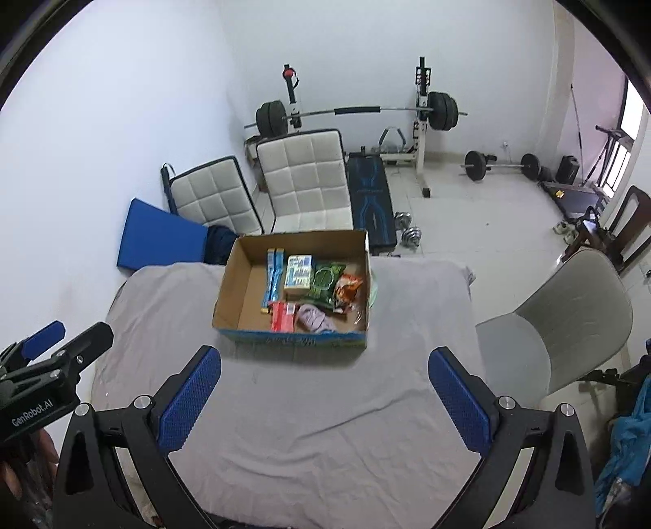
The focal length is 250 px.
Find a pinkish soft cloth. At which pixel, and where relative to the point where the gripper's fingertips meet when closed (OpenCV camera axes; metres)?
[313, 317], offset (-0.022, 0.054, 0.416)

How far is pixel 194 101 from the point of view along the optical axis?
1090 mm

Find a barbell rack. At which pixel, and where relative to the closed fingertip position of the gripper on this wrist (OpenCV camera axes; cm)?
[423,118], offset (75.9, -123.2, 138.8)

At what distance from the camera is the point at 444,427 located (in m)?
0.402

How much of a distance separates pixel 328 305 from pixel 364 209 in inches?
46.72

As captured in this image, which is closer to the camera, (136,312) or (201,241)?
(136,312)

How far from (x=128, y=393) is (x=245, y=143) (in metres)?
1.974

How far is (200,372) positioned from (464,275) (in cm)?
66.2

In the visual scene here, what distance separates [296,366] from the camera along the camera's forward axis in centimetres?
53.3

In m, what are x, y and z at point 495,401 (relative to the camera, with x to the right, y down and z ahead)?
(0.061, 0.044, 0.065)

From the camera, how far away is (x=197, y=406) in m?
0.082

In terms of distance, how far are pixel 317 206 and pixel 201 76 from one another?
1194 mm

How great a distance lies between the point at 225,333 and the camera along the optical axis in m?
0.527

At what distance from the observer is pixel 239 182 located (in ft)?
3.462

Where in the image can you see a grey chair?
(570, 317)

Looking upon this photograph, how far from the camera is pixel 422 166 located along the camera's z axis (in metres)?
2.065

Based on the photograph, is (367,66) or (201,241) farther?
(367,66)

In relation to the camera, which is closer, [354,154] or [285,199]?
[285,199]

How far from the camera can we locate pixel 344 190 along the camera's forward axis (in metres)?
1.169

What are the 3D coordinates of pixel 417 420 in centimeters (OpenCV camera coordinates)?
(19.1, 29.4, 42.5)

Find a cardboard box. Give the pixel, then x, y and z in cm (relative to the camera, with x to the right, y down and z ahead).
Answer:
(244, 280), at (-21.2, 1.3, 65.8)
